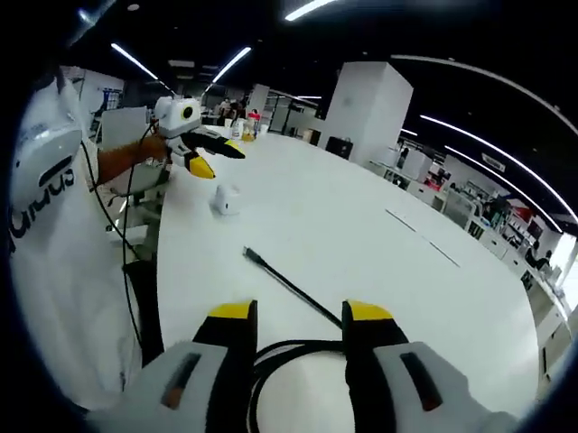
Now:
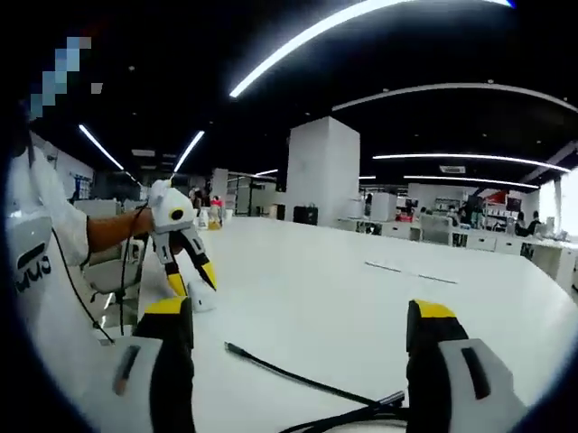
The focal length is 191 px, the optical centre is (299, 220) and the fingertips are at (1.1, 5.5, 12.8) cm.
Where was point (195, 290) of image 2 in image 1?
[223, 194]
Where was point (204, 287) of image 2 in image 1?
[233, 192]
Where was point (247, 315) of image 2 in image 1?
[269, 225]
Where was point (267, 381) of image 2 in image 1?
[276, 291]
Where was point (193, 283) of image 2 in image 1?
[223, 187]
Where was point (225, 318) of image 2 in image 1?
[246, 224]
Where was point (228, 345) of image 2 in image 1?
[246, 250]
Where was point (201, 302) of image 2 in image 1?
[228, 206]
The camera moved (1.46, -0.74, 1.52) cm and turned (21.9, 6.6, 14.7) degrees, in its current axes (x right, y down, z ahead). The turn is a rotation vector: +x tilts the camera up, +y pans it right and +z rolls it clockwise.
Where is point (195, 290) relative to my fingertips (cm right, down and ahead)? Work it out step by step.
Match in image 1: (223, 194)
Lens distortion: too large to triangulate
Depth ≈ 24.1 cm
Right of the camera ≈ -15.5 cm
Down from the camera ≈ 10.5 cm
Offset = (right, down, depth) − fingertips = (-15.5, 10.5, 24.1) − (1.1, 5.5, 12.8) = (-16.6, 5.0, 11.3) cm
Between the fingers? no
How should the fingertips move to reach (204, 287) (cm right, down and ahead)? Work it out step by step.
Match in image 1: (233, 192)
Lens distortion: too large to triangulate
Depth ≈ 25.3 cm
Right of the camera ≈ -14.5 cm
Down from the camera ≈ 10.3 cm
Offset = (right, down, depth) − fingertips = (-14.5, 10.3, 25.3) − (1.1, 5.5, 12.8) = (-15.6, 4.8, 12.5) cm
Between the fingers? no
